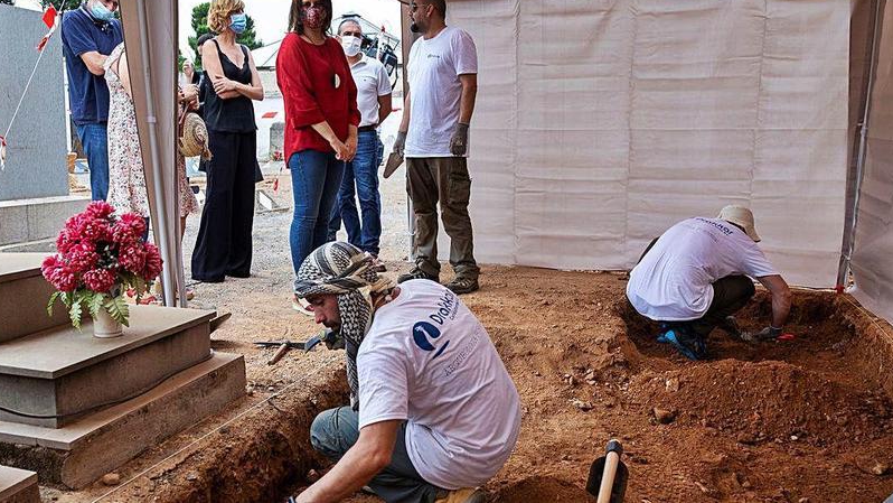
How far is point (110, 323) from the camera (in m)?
2.713
